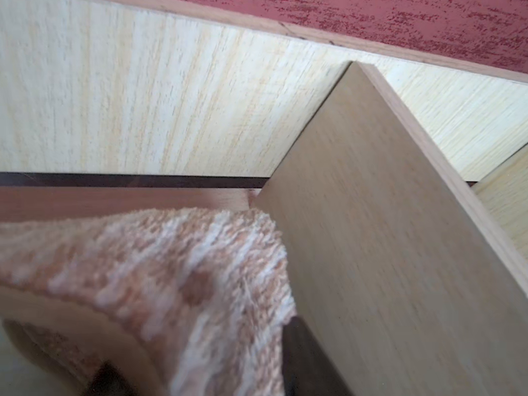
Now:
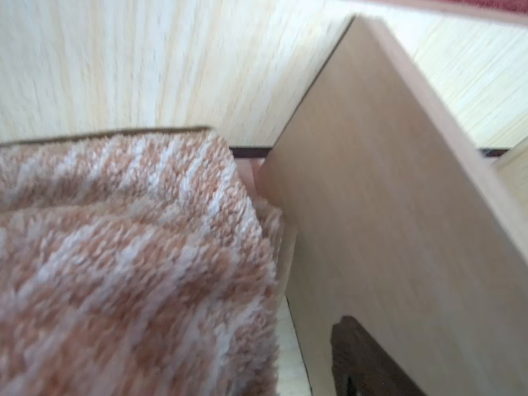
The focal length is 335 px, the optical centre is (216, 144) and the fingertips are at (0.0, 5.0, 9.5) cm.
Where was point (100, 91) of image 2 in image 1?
[116, 122]
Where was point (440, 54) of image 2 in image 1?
[421, 96]
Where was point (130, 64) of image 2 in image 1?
[148, 98]
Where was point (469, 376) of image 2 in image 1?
[470, 387]
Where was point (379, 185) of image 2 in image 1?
[378, 214]
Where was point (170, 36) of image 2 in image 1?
[188, 74]
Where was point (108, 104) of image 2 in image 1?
[121, 134]
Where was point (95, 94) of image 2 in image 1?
[110, 124]
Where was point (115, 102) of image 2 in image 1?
[129, 133]
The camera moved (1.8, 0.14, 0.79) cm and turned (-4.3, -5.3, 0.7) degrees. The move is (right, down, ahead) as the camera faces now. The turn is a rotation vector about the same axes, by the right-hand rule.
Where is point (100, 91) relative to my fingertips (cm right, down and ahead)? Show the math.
Same point in image 1: (116, 122)
Lens distortion: small
Corrected for the turn = (116, 122) rotated by (4.3, 5.3, -0.7) degrees = (148, 98)
Shift in x = 148 - 100 = 48 px
Pixels from centre = 148 - 216 = -68 px
Depth = (focal length × move right - pixels from centre × move ahead) / shift = (335 × 1.8 - (-68) × 0.79) / 48 = (603 - (-53.72)) / 48 = 656.72 / 48 = 13.7 cm
Right of the camera ≈ -4.8 cm
Down from the camera ≈ -2.0 cm
From the fingertips = (right, down, depth) - fingertips = (-4.8, -2.0, 13.7) - (0.0, 5.0, 9.5) = (-4.8, -7.0, 4.2) cm
Between the fingers? no
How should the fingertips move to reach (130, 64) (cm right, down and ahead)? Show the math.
Same point in image 1: (148, 98)
Lens distortion: small
Corrected for the turn = (148, 98) rotated by (4.3, 5.3, -0.7) degrees = (178, 74)
Shift in x = 178 - 130 = 48 px
Pixels from centre = 178 - 216 = -38 px
Depth = (focal length × move right - pixels from centre × move ahead) / shift = (335 × 1.8 - (-38) × 0.79) / 48 = (603 - (-30.02)) / 48 = 633.02 / 48 = 13.2 cm
Right of the camera ≈ -3.4 cm
Down from the camera ≈ -2.9 cm
From the fingertips = (right, down, depth) - fingertips = (-3.4, -2.9, 13.2) - (0.0, 5.0, 9.5) = (-3.4, -7.9, 3.7) cm
Between the fingers? no
